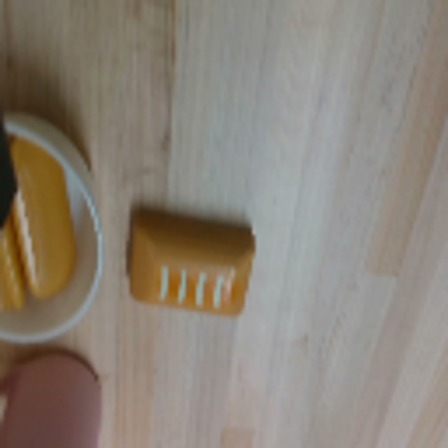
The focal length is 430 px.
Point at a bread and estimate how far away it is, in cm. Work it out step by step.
Position in the image: (194, 264)
Edge pixels: (132, 252), (249, 271)
Apparent size = √((249 − 132)² + (271 − 252)²) = 119 px
Actual size ≈ 8.9 cm
Distance from the camera = focal length × actual size / apparent size = 430 × 8.9 / 119 = 32.2 cm
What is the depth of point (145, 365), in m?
0.387
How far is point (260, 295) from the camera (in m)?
0.366
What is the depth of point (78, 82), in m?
0.288
